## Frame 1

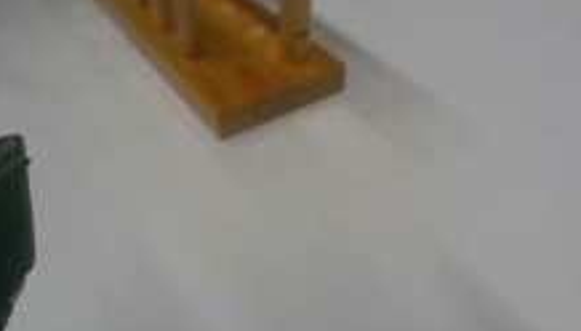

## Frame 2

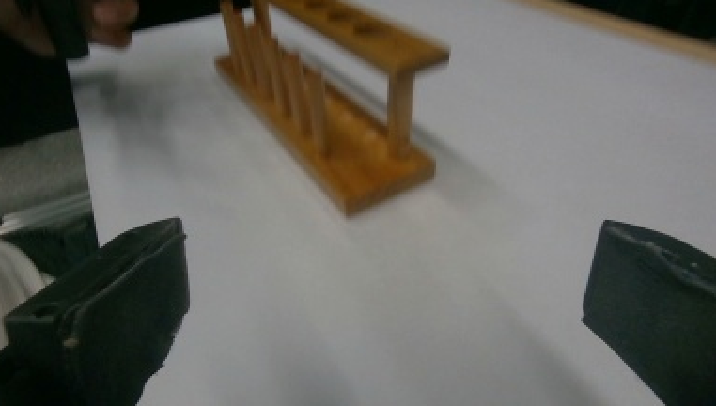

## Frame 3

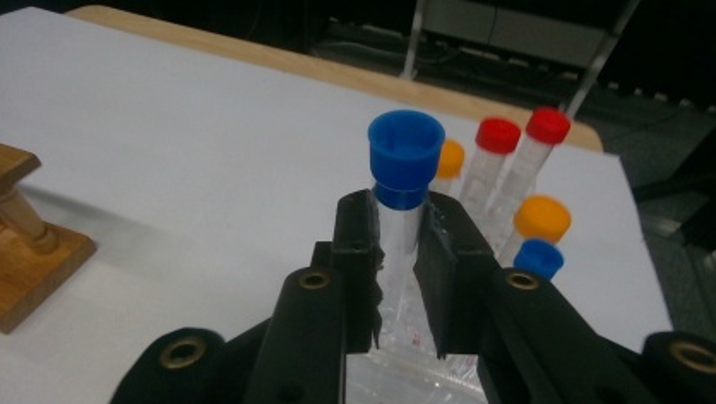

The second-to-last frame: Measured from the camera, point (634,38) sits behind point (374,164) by 21 cm.
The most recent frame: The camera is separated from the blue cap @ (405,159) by 7 cm.
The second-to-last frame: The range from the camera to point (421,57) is 21 cm.
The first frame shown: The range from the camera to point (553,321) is 19 cm.
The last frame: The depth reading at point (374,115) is 42 cm.
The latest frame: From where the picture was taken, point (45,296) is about 23 cm away.
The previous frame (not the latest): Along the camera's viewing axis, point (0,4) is 27 cm out.
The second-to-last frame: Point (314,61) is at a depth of 41 cm.
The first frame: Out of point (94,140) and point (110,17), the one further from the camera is point (110,17).
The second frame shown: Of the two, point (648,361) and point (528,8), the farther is point (528,8).
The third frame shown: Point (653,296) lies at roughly 28 cm from the camera.
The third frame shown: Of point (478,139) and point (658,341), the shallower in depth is point (658,341).
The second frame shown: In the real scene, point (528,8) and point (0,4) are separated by 51 cm, point to point.
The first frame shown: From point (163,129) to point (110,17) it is 11 cm.
